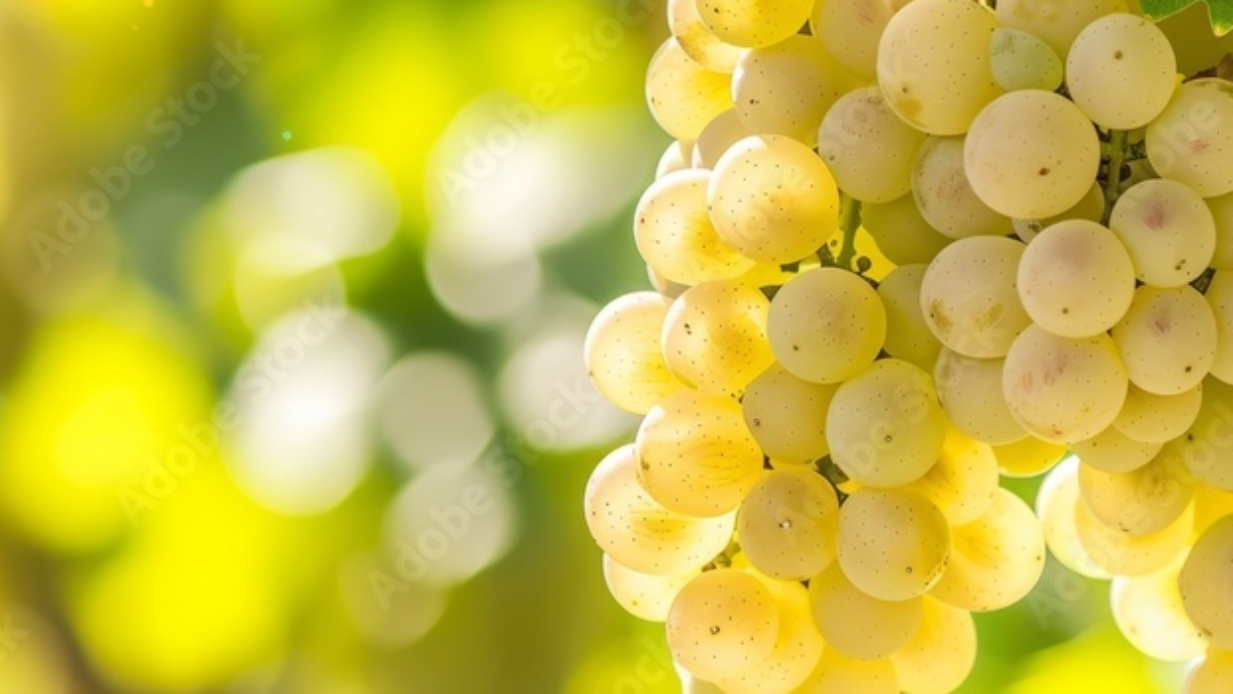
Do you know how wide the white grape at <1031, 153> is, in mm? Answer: Somewhere near 13 mm.
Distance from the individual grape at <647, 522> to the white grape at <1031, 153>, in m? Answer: I'd say 0.063 m.
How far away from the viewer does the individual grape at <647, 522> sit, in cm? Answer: It's roughly 23.8 cm from the lens.
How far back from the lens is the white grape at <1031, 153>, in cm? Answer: About 20.7 cm.
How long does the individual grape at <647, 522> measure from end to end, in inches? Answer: That's around 0.6 in.
